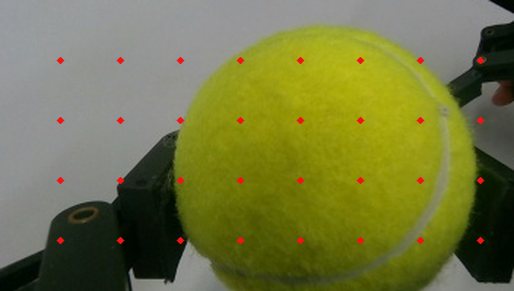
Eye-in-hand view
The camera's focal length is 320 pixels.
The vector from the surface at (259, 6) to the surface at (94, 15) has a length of 12.6 centimetres.
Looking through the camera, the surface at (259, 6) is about 26.6 centimetres away.
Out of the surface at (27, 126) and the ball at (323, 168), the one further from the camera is the surface at (27, 126).
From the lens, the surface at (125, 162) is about 19.2 centimetres away.
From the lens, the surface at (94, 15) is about 23.5 centimetres away.
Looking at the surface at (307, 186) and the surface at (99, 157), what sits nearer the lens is the surface at (307, 186).
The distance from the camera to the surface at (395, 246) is 5.6 centimetres.
